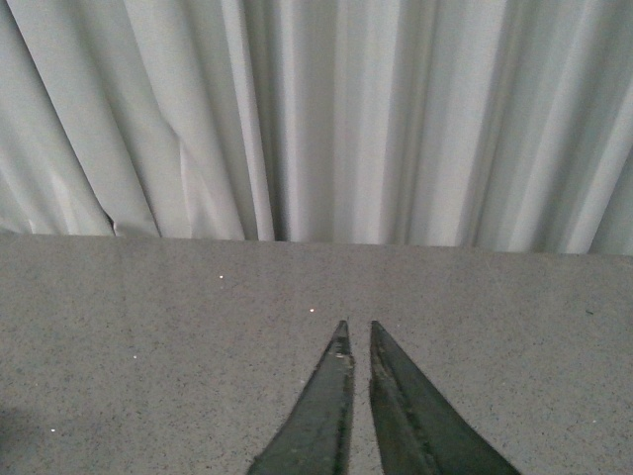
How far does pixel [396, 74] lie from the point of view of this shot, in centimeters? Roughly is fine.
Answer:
About 55 centimeters from the camera.
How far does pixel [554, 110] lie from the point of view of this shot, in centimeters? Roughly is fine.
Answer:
About 56 centimeters from the camera.
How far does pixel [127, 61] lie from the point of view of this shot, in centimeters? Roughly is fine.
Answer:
About 57 centimeters from the camera.
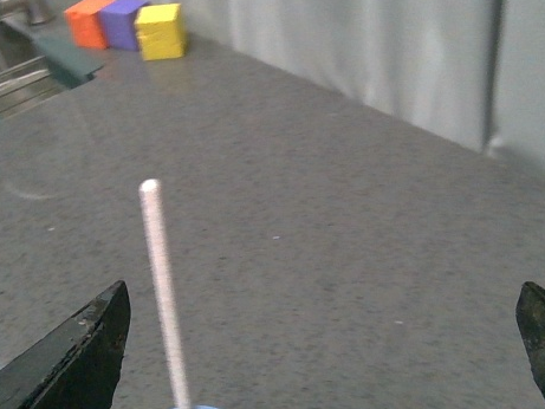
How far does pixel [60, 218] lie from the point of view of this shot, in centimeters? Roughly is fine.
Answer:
About 48 centimeters from the camera.
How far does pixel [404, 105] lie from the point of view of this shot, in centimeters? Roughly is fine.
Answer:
About 56 centimeters from the camera.
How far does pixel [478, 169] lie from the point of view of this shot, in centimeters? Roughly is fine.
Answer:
About 48 centimeters from the camera.
